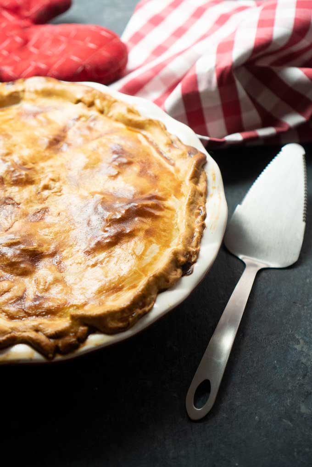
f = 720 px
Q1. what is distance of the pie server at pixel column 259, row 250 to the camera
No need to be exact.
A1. 52 cm, roughly.

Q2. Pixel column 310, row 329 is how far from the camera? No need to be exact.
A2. It's 49 cm away.

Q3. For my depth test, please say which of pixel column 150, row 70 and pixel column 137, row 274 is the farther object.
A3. Pixel column 150, row 70.

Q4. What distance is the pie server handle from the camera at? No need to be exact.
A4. Depth: 47 cm.

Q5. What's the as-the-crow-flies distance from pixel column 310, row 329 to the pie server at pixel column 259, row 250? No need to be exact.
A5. I'd say 7 cm.

